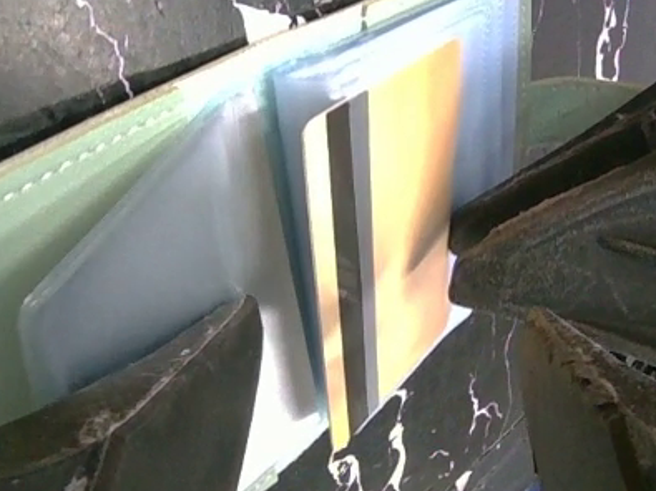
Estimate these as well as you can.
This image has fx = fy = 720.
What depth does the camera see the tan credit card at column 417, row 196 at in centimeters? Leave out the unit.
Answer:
16.8
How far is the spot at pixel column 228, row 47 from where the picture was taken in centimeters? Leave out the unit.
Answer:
12.7
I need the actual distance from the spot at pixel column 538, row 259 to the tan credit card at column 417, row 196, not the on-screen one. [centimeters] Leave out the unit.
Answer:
3.3
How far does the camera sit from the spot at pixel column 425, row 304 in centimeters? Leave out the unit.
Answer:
18.8
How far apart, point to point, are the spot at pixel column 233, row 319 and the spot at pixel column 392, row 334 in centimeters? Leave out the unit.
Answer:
5.9
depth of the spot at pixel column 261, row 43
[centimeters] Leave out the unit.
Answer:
13.0
